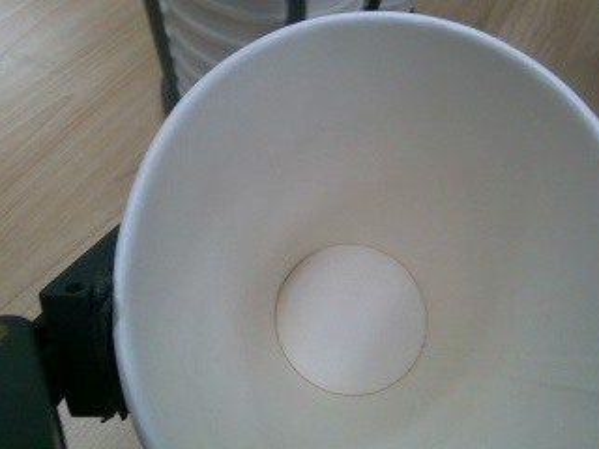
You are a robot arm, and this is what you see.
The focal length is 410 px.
The real-world distance between the surface at (x=208, y=64) and the surface at (x=594, y=51) is approximately 12.7 in.
The camera is separated from the surface at (x=128, y=88) by 9.4 in.
The scene depth at the surface at (x=594, y=51) is 12.6 in.
Judging by eye, the surface at (x=590, y=405) is 2.6 in from the camera.
The surface at (x=208, y=64) has a depth from the camera of 6.6 in.
Seen from the camera, the surface at (x=249, y=30) lies at a depth of 5.8 in.
